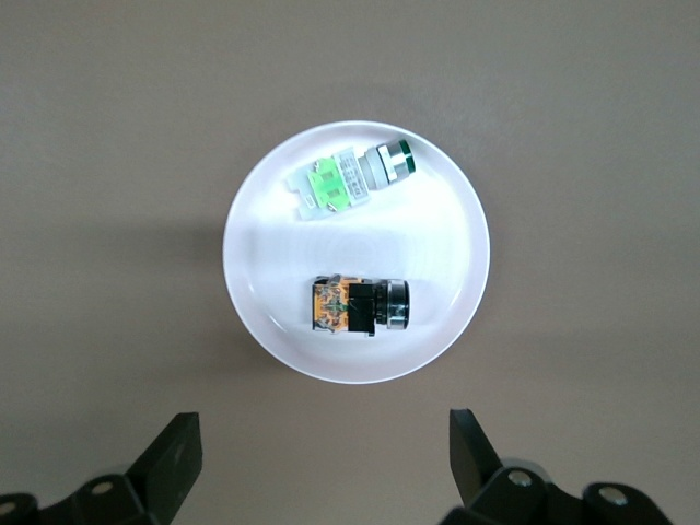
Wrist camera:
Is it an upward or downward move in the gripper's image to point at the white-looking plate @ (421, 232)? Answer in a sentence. Move up in the image.
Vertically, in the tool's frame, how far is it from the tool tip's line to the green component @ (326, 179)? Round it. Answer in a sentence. That's 4 inches up, gripper frame.
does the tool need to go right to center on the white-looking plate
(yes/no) yes
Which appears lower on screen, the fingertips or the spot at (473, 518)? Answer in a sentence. In the photo, the spot at (473, 518) appears lower than the fingertips.
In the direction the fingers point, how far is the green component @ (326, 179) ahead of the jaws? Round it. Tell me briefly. Roughly 5 inches.
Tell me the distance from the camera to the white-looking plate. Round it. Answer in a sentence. Its depth is about 12 inches.
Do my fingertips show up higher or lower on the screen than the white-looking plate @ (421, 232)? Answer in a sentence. In the photo, the fingertips appear lower than the white-looking plate @ (421, 232).
